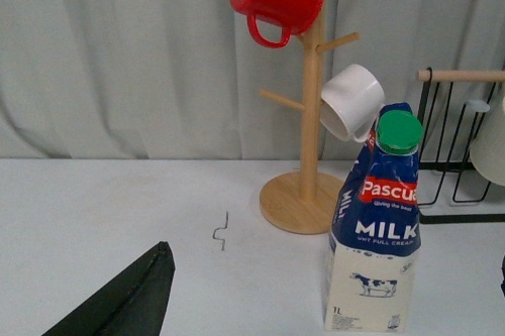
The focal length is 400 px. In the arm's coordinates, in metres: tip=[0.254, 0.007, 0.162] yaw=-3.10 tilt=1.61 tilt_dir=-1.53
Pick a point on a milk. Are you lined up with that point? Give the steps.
Milk: pixel (375, 217)
Going straight down, the gripper lands: below the picture
Offset right in the picture ≈ 0.055 m
Offset up in the picture ≈ 0.160 m
Picture right, in the arm's axes = (cos(yaw), sin(yaw)) = (cos(-3.10), sin(-3.10)) = (-0.999, -0.042)
Picture up, in the arm's axes = (-sin(yaw), cos(yaw)) = (0.042, -0.999)
Move = offset right · picture right + offset up · picture up = 0.055 · (-0.999, -0.042) + 0.160 · (0.042, -0.999) = (-0.048, -0.162) m
Target = tip + move = (0.254, 0.007) + (-0.048, -0.162) = (0.206, -0.155) m
Distance to move = √((-0.048)² + (-0.162)²) = 0.169 m
Lined up (within 0.02 m)? 0.169 ≥ 0.02, so no
